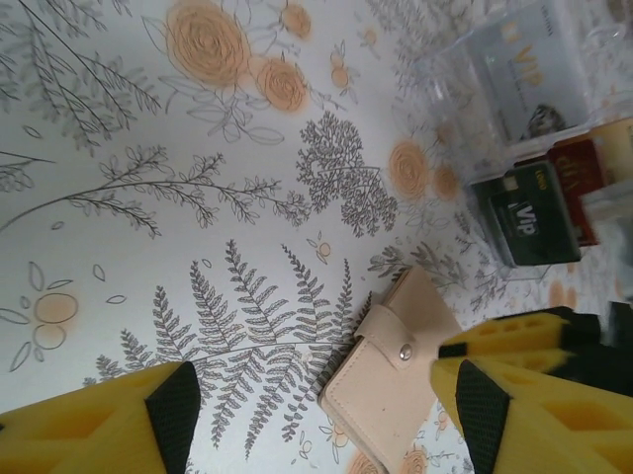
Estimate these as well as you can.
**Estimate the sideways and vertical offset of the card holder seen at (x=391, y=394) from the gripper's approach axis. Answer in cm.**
Right 4.0 cm; down 10.9 cm

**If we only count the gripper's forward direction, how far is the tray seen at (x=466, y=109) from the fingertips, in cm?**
25.6 cm

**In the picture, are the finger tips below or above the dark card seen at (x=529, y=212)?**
Below

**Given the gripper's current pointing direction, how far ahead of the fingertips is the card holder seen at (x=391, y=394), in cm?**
9.3 cm

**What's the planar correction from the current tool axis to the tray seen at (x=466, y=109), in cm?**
Right 11.6 cm; up 3.0 cm

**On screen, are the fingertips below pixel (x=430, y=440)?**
No

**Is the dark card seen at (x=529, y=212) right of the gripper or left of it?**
Right

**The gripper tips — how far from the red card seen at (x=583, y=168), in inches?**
11.2 in

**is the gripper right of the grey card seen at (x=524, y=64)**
No

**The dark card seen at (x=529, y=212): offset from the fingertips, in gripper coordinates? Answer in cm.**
Right 15.9 cm; down 4.0 cm; forward 20.5 cm

